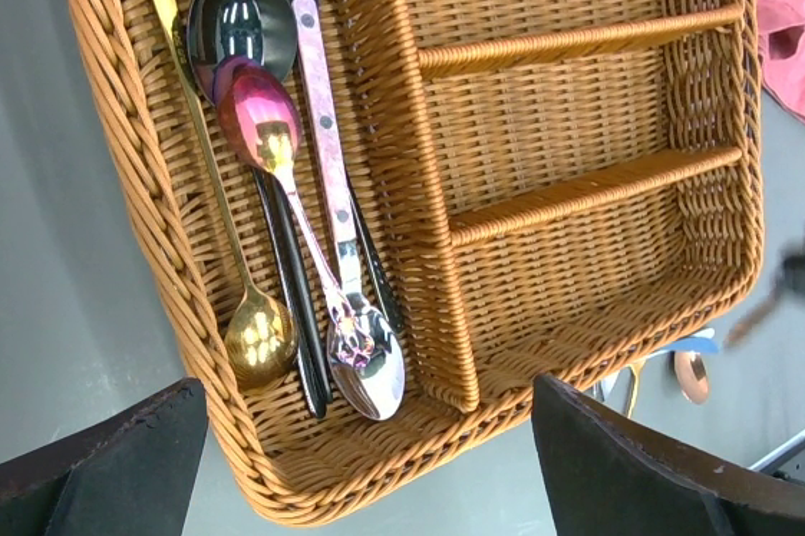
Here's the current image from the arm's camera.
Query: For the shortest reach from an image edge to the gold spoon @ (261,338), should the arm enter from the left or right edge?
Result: left
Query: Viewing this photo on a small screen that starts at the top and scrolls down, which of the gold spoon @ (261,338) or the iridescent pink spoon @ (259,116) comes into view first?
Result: the iridescent pink spoon
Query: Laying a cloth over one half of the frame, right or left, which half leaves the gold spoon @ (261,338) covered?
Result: left
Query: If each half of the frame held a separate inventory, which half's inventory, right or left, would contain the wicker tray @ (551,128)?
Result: right
